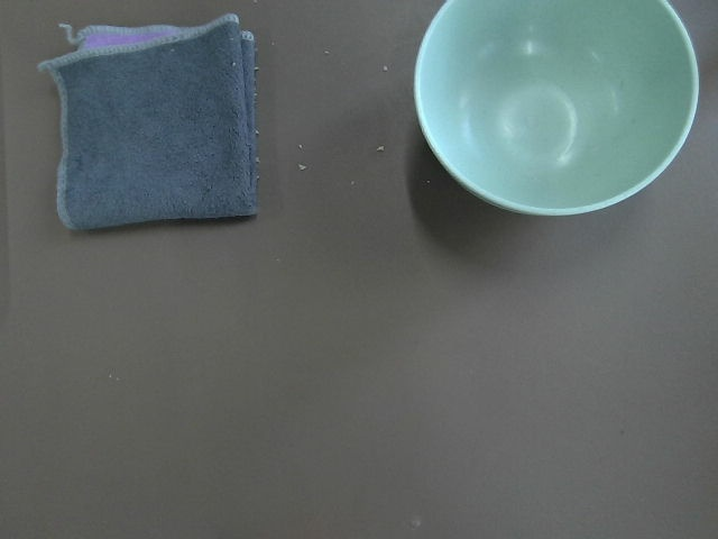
Depth reading at the surface at <85, 107>?
(A) 16.0 centimeters (B) 3.8 centimeters (C) 33.2 centimeters (D) 7.8 centimeters

(C)

Please report the distance between the lens and the surface at <318, 521>.
(A) 8.4 centimeters (B) 15.9 centimeters (C) 56.0 centimeters (D) 29.8 centimeters

(D)

Tell me the distance between the surface at <395, 37> and the surface at <148, 99>.
(A) 5.9 centimeters (B) 16.0 centimeters (C) 3.6 centimeters (D) 9.7 centimeters

(B)

How far away does the surface at <578, 292> sit from the point where this was shot?
(A) 20.5 centimeters (B) 29.6 centimeters

(B)

How far is the surface at <257, 352> to the surface at <578, 292>?
(A) 36.1 centimeters (B) 19.1 centimeters (C) 68.3 centimeters (D) 10.1 centimeters

(B)

Need depth of the surface at <242, 381> from the camera.
(A) 31.1 centimeters (B) 14.8 centimeters

(A)

